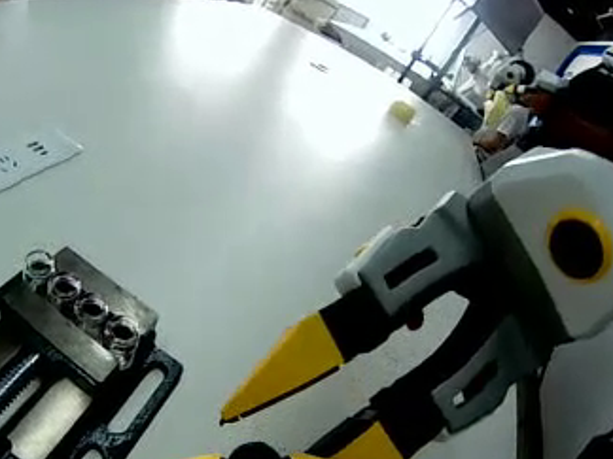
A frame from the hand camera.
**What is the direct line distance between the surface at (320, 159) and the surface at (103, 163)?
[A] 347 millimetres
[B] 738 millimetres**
A

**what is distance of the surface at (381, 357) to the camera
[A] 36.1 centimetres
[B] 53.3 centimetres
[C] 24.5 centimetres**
A

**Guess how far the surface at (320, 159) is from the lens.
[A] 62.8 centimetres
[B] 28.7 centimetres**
A

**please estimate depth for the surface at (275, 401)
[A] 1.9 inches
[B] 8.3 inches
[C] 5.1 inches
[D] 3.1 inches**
C

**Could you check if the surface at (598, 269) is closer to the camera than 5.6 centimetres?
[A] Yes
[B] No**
B

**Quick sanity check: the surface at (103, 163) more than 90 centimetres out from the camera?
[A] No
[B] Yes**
A

